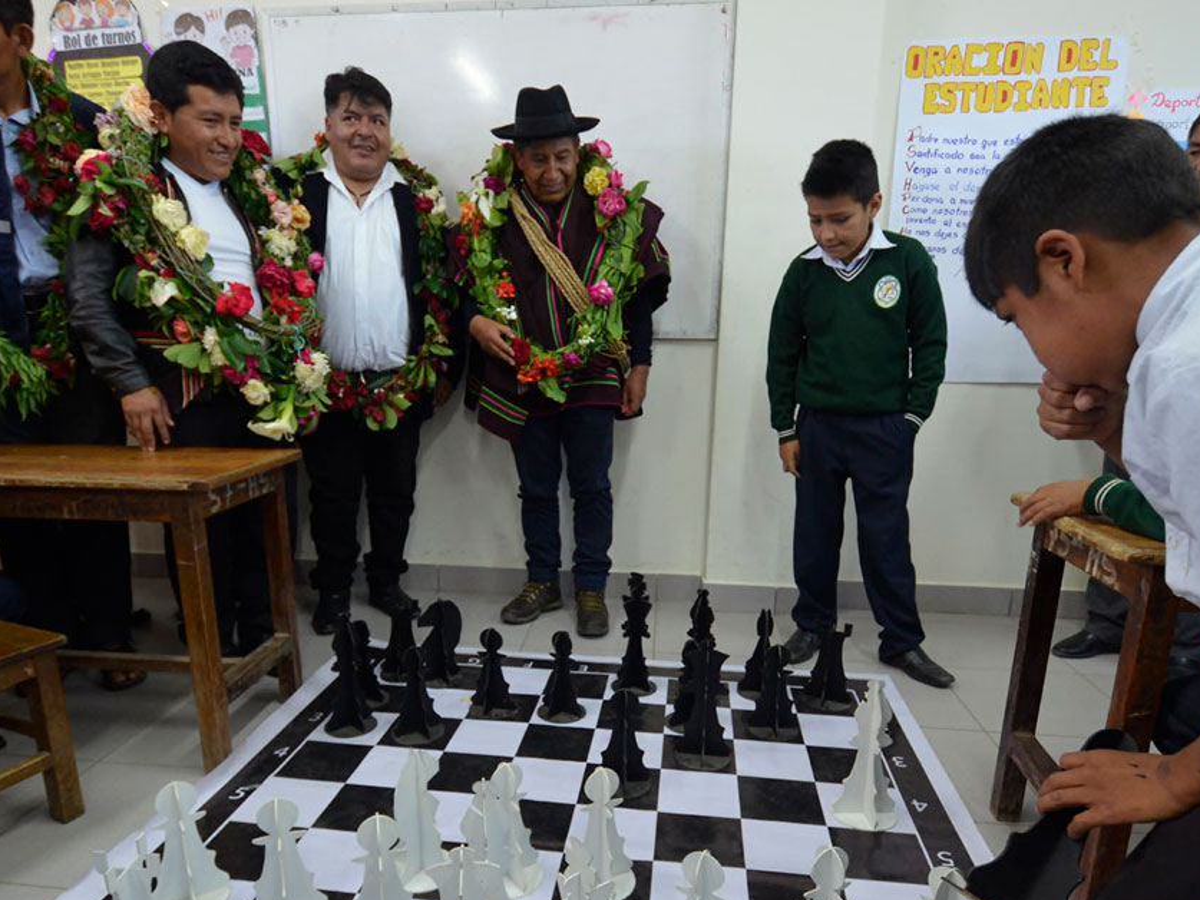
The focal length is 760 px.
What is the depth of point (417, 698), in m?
1.819
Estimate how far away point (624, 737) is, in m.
1.626
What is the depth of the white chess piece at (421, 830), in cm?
130.3
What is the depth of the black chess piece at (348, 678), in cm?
185.7
